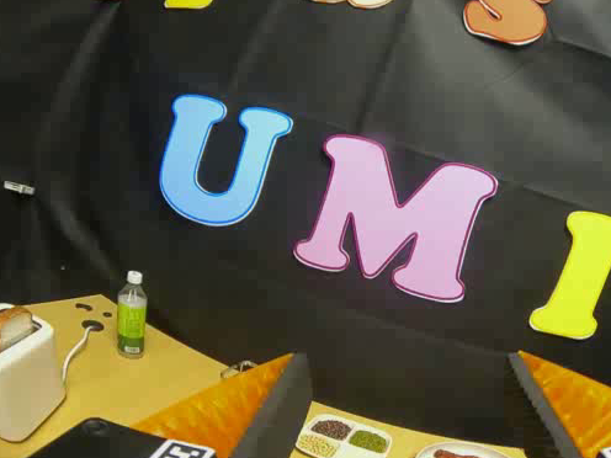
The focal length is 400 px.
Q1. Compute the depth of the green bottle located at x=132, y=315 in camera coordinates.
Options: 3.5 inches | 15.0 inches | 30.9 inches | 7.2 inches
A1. 30.9 inches

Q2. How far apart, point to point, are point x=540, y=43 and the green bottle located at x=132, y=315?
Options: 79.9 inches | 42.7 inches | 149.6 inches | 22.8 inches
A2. 42.7 inches

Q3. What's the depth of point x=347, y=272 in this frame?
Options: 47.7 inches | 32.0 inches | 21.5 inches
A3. 32.0 inches

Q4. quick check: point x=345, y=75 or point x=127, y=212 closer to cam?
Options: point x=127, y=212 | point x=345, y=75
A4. point x=345, y=75

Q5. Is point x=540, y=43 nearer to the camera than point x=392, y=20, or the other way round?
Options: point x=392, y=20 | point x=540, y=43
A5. point x=540, y=43

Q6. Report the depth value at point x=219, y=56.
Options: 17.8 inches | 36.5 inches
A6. 36.5 inches

